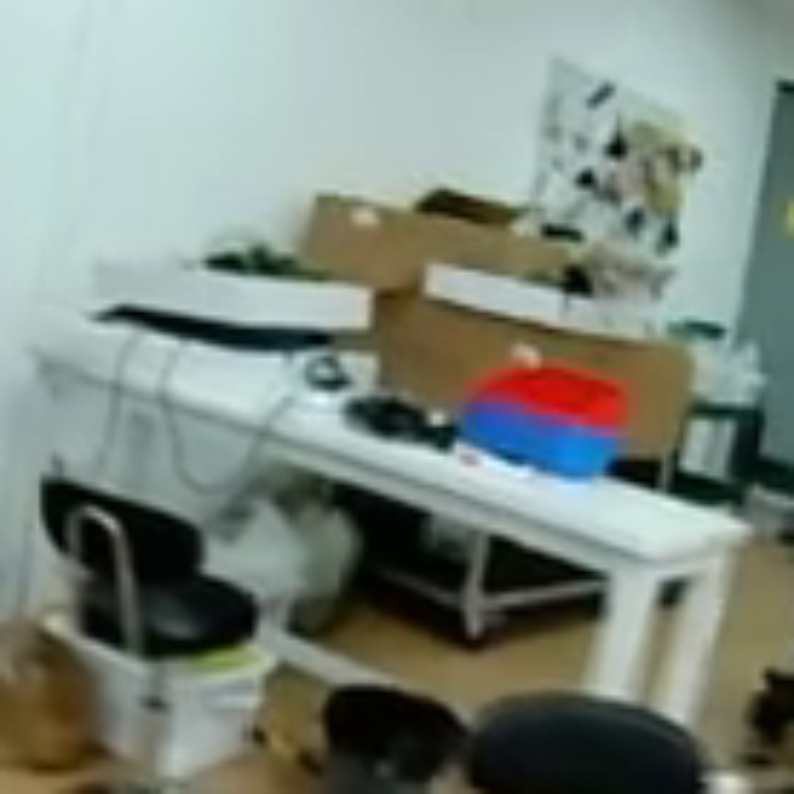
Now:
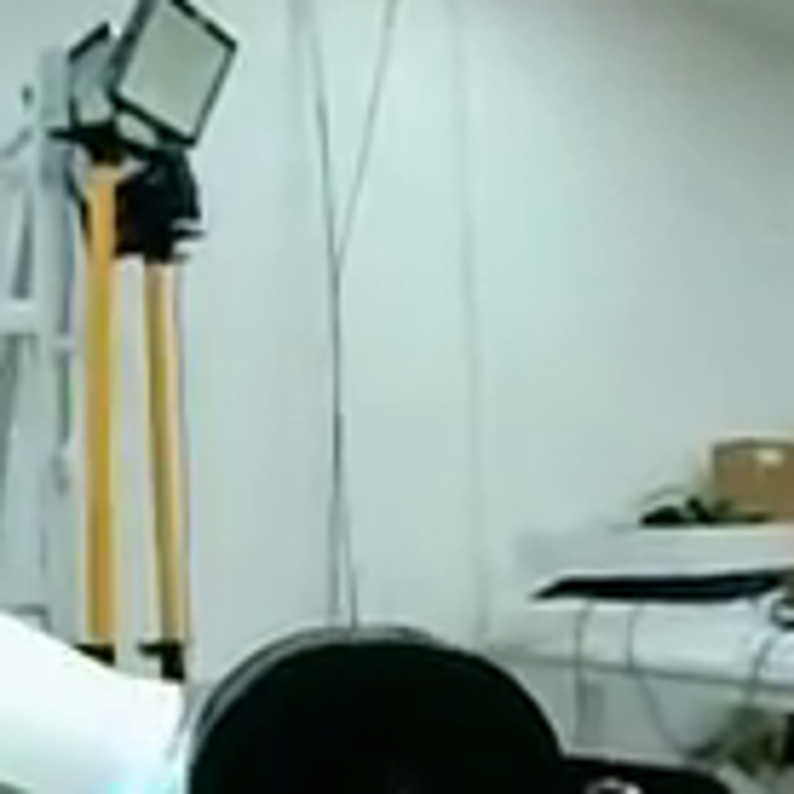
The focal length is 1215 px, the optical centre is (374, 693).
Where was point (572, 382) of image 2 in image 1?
[183, 113]
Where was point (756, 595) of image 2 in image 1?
[295, 350]
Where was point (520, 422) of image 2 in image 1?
[121, 144]
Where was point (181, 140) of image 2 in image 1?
out of view
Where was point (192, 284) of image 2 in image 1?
out of view
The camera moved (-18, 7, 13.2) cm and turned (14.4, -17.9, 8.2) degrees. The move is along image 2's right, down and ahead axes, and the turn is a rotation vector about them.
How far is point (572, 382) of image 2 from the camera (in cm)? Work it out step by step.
In image 1: (183, 113)
Lens distortion: too large to triangulate
Depth by eye ≈ 263.9 cm
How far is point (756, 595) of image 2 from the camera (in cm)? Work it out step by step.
In image 1: (295, 350)
Lens distortion: too large to triangulate
Depth by eye ≈ 207.0 cm
